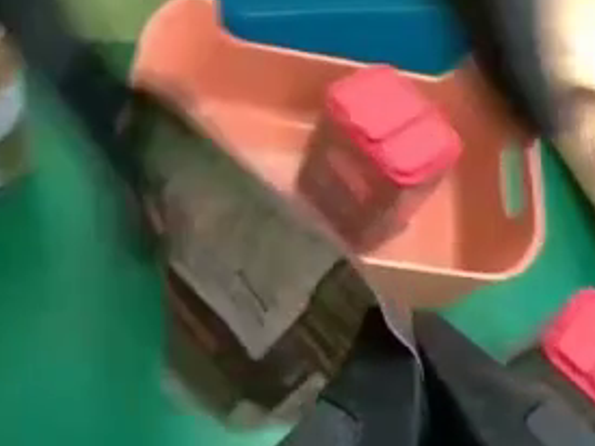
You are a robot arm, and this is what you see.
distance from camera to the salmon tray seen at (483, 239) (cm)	39
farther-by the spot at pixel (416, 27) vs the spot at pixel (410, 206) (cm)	6
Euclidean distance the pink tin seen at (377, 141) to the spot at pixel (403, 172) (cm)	2
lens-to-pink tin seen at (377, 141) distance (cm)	34
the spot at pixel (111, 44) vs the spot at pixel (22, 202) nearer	spot at pixel (22, 202)
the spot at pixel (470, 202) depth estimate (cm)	41
